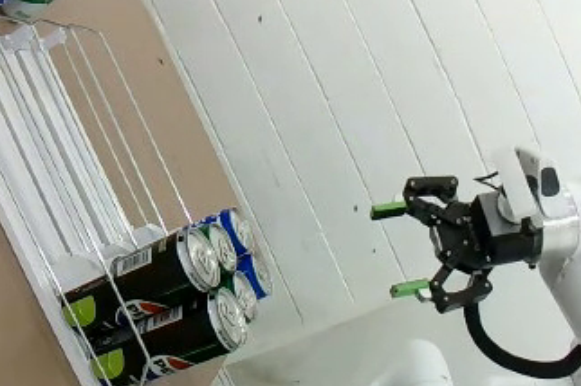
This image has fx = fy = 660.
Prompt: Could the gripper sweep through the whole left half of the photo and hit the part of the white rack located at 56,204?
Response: yes

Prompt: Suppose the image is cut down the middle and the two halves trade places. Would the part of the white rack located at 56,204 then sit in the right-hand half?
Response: yes

